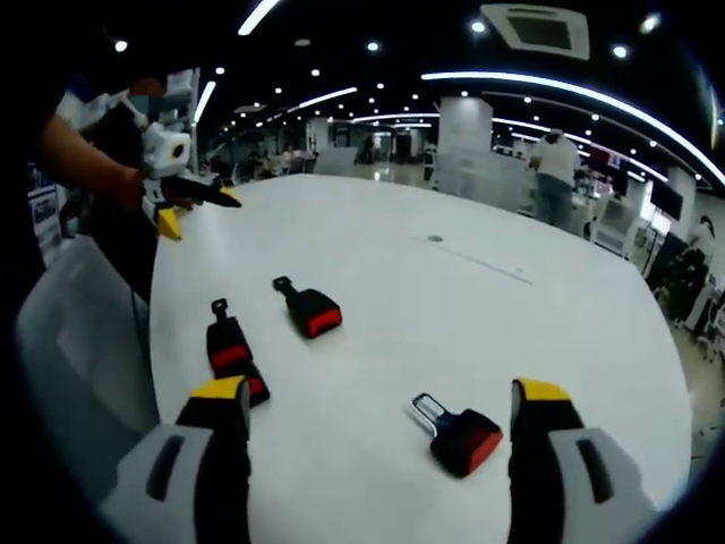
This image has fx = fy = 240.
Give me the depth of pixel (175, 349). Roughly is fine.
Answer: 23 cm from the camera.
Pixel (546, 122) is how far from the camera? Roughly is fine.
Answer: Estimated at 358 cm.
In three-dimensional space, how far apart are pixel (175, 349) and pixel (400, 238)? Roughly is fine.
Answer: ~49 cm
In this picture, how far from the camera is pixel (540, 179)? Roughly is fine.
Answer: I'd say 166 cm.
